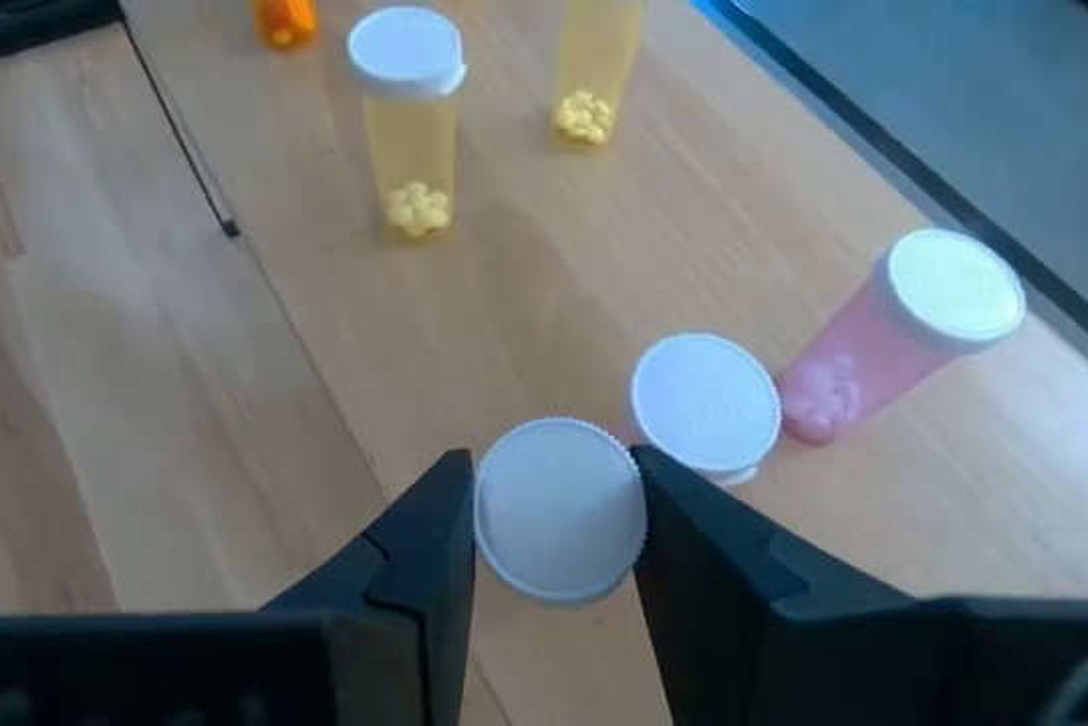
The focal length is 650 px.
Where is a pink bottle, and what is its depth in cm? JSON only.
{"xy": [933, 309], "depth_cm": 12.2}
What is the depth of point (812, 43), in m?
1.790
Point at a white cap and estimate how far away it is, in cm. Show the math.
Location: (557, 480)
Opposite edges: (560, 418), (560, 603)
Apparent size = 603 - 418 = 185 px
True size ≈ 2.6 cm
Depth = focal length × true size / apparent size = 650 × 2.6 / 185 = 9.1 cm
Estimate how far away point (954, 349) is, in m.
0.124
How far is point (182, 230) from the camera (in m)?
0.378
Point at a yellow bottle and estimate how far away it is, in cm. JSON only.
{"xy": [405, 41], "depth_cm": 15.0}
